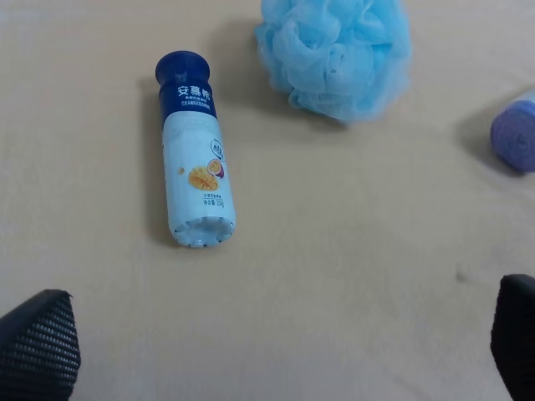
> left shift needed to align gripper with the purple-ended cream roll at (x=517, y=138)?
no
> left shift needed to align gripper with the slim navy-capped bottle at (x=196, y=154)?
yes
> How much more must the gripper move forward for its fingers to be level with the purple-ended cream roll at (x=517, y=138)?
approx. 314 mm
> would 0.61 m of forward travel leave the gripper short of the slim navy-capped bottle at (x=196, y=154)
no
